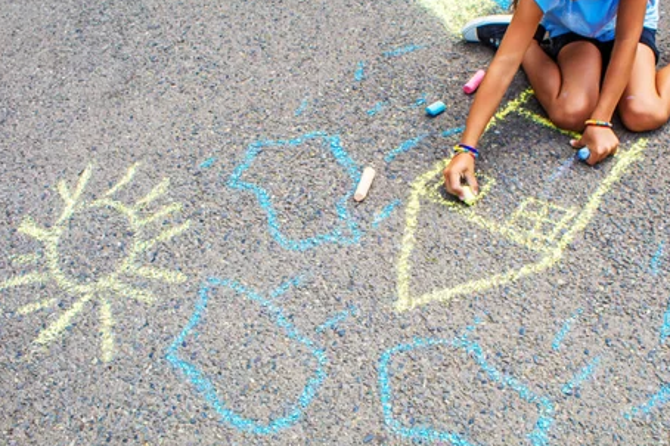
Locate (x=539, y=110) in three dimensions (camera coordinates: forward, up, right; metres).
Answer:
(2.79, 0.46, 0.84)

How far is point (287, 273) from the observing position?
2.40m

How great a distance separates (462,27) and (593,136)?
977 mm

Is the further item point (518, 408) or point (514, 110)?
point (514, 110)

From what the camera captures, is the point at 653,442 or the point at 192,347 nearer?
the point at 653,442

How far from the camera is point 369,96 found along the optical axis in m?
2.97

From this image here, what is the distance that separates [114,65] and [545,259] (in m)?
2.23

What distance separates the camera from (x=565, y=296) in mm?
2215

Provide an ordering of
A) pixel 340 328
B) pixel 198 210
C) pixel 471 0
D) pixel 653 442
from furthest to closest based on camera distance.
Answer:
pixel 471 0 → pixel 198 210 → pixel 340 328 → pixel 653 442

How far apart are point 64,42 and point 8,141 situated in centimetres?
73

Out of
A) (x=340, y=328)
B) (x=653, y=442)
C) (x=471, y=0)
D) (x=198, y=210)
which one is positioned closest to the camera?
(x=653, y=442)

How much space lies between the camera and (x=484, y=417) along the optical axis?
2.00 metres

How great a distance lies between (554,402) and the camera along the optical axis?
2.00 meters

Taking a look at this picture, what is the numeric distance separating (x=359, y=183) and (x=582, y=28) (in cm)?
111

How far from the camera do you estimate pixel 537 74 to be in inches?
110

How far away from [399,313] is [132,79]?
1.81 meters

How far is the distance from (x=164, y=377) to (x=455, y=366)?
0.91 meters

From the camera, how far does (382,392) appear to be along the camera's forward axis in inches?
82.0

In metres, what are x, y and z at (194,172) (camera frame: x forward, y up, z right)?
(2.77, 0.20, -0.56)

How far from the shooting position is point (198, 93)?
3.11 meters

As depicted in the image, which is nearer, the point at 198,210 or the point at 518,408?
the point at 518,408

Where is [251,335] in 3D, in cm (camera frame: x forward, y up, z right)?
(226, -37, -27)

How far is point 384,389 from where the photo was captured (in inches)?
82.2
